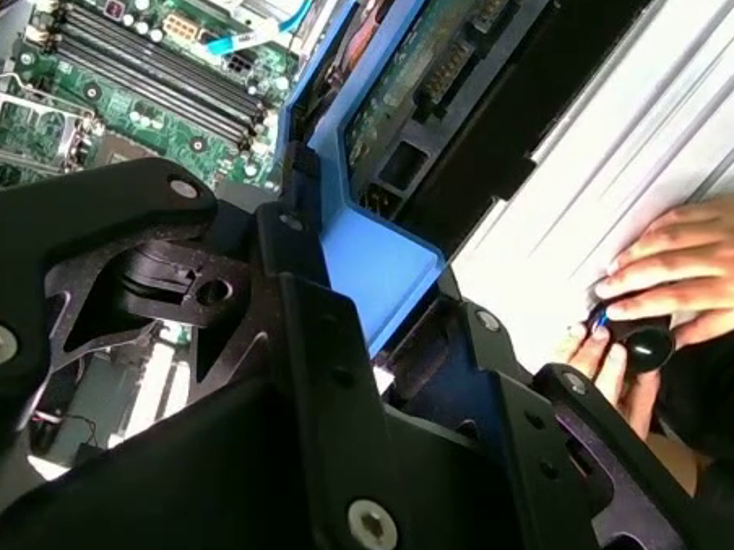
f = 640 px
I want to know how far the spot at pixel (252, 262) is from the camera. It's 110 mm away.
how far apart the spot at pixel (270, 81) and the spot at pixel (686, 70) Somewhere around 276 mm.
I want to know how far the spot at pixel (78, 148) is from the camera. About 415 mm from the camera.
